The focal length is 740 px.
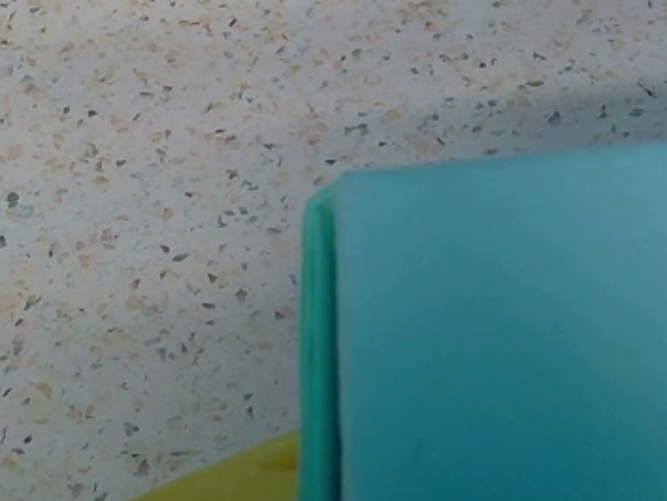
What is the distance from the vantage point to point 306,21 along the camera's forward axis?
19.8 centimetres

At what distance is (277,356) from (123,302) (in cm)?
3.8

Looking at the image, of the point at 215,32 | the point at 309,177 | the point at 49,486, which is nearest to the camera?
the point at 49,486

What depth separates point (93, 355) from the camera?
16.0 centimetres

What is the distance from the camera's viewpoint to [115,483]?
0.147 metres

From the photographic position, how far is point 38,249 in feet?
0.572

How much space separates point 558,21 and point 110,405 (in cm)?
14.3

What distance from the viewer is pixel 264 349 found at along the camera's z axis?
15.6cm

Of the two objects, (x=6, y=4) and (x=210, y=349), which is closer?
(x=210, y=349)

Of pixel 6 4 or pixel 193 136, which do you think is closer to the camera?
pixel 193 136

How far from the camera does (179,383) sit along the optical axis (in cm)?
15.5

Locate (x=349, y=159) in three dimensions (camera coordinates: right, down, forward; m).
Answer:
(0.004, -0.022, 0.175)

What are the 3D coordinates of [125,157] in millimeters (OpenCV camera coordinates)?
(-52, -23, 184)

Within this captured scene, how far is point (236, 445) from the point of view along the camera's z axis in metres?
0.147

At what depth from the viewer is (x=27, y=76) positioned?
0.201 meters

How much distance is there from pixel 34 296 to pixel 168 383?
40 mm

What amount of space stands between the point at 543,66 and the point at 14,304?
13.8 cm

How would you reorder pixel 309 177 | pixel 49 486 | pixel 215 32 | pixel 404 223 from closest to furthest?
pixel 404 223 < pixel 49 486 < pixel 309 177 < pixel 215 32

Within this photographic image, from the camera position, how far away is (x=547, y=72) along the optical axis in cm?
18.0

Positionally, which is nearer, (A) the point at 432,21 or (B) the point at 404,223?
(B) the point at 404,223

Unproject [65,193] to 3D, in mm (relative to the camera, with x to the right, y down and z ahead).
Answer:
(-65, -14, 181)

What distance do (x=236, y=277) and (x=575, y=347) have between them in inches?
4.77

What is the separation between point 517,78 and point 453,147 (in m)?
0.027
